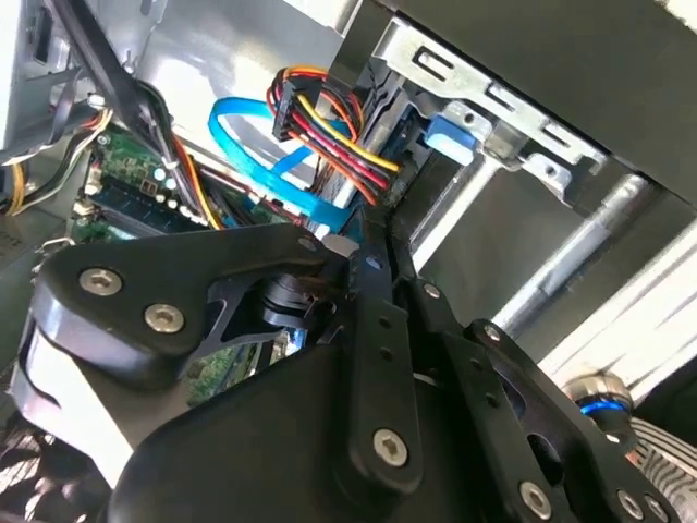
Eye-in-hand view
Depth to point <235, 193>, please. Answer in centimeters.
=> 27.1
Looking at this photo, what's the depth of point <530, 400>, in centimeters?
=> 10.5
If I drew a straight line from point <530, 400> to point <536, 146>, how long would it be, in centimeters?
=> 8.8
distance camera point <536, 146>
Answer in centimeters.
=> 14.8
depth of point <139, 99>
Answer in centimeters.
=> 21.1
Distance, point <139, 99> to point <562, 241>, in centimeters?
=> 20.3
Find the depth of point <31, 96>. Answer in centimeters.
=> 20.7
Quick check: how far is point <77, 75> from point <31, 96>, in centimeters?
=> 2.4
